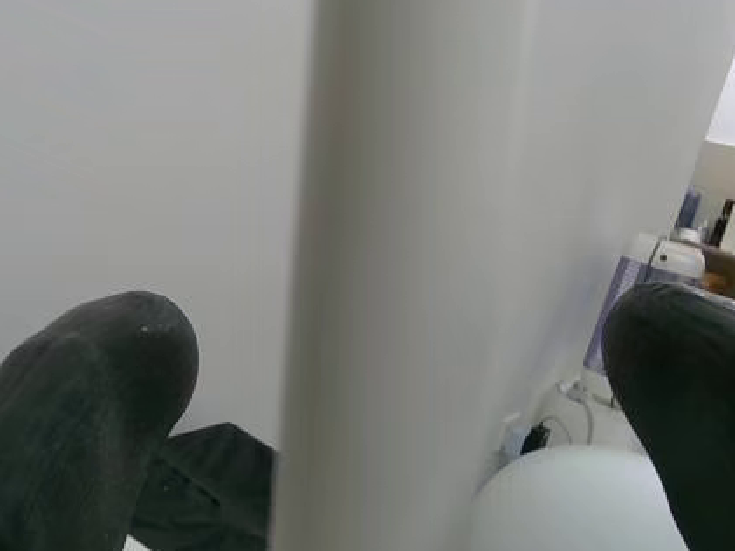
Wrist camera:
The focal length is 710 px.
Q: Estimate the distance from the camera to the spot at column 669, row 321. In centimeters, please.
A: 8.9 centimeters
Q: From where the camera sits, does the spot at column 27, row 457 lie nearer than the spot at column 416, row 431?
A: yes
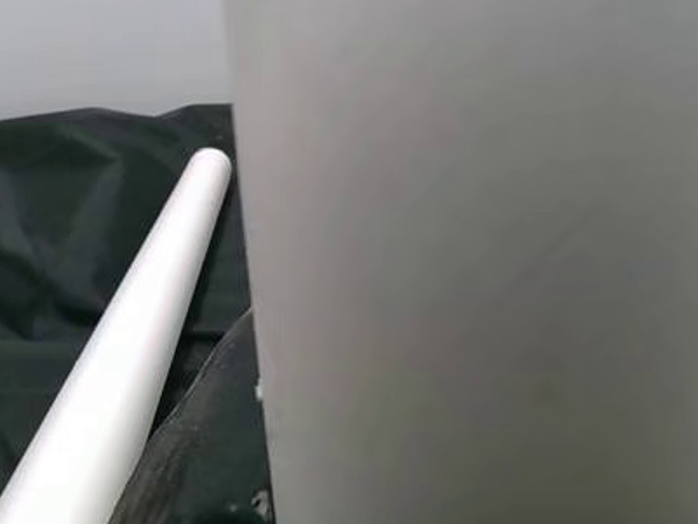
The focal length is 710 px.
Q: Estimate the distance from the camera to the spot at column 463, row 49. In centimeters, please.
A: 4.7 centimeters
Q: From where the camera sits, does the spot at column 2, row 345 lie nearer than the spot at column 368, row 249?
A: no
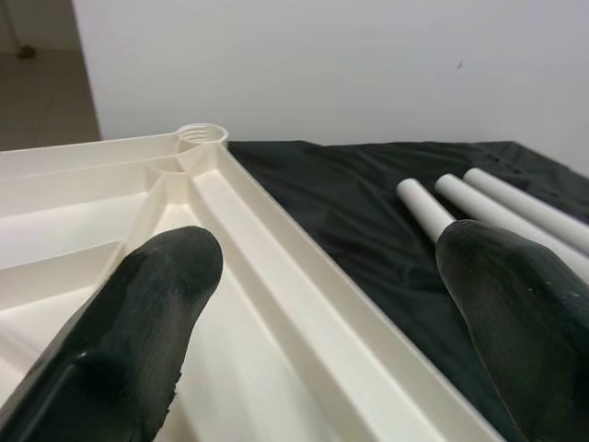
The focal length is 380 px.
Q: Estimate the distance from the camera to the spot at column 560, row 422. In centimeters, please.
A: 6.1 centimeters
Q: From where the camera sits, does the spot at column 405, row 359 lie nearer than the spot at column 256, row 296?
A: yes
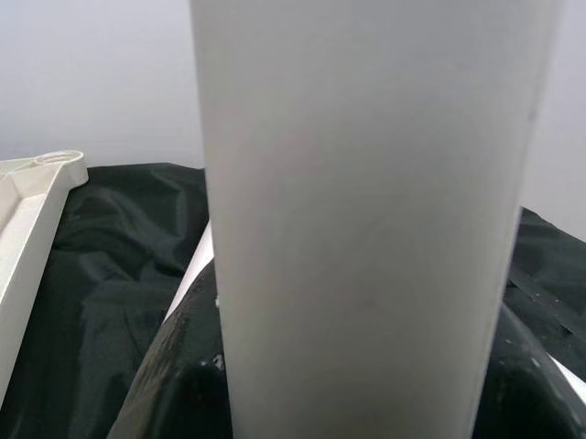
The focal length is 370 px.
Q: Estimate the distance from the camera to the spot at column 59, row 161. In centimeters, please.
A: 48.2 centimeters
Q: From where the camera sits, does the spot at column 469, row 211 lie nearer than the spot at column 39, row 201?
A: yes
